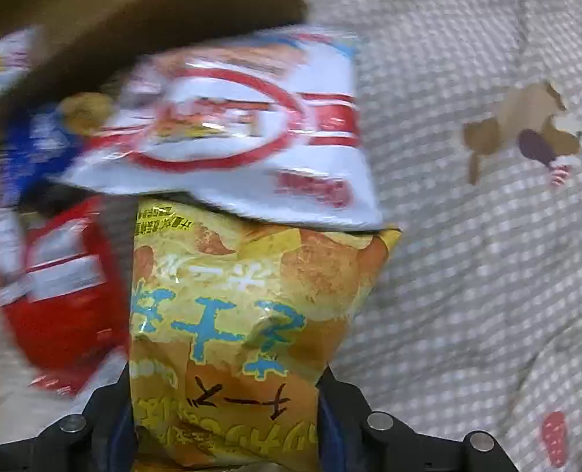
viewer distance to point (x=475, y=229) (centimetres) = 13.3
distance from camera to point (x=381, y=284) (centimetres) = 14.1
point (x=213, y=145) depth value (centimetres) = 10.3
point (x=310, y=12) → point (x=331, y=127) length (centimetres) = 10.9
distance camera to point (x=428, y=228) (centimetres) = 13.8
